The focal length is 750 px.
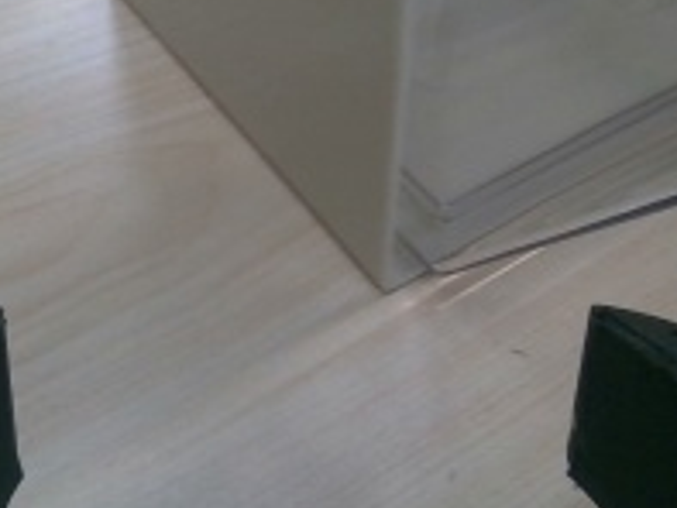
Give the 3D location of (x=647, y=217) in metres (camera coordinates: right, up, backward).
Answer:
(0.070, 0.008, -0.186)

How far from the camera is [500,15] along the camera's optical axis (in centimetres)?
22.6

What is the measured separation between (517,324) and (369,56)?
0.065m

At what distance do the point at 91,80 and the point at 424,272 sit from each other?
0.097m

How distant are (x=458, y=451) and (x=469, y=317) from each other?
0.031 metres

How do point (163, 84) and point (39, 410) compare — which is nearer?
point (39, 410)

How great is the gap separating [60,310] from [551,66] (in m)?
0.146

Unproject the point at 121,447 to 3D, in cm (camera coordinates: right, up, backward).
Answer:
(-3.9, -3.5, -13.0)

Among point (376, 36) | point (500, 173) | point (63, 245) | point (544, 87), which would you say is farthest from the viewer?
point (544, 87)

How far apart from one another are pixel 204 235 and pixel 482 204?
64mm

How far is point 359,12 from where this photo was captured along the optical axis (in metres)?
0.130

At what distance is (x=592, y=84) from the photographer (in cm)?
21.3

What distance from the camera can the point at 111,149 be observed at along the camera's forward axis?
0.569 ft

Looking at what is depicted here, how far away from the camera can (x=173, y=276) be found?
0.155 m

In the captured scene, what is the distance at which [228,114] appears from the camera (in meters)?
0.183

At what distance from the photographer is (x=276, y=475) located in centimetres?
13.2

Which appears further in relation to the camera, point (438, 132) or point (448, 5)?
point (448, 5)

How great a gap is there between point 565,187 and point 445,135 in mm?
31

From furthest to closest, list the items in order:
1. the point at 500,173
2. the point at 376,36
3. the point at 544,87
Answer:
the point at 544,87, the point at 500,173, the point at 376,36

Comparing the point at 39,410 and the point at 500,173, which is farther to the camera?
the point at 500,173

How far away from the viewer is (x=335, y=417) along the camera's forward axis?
0.141 metres

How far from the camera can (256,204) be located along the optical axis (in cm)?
17.0

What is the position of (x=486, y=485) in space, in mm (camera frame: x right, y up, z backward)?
(26, -42, -138)
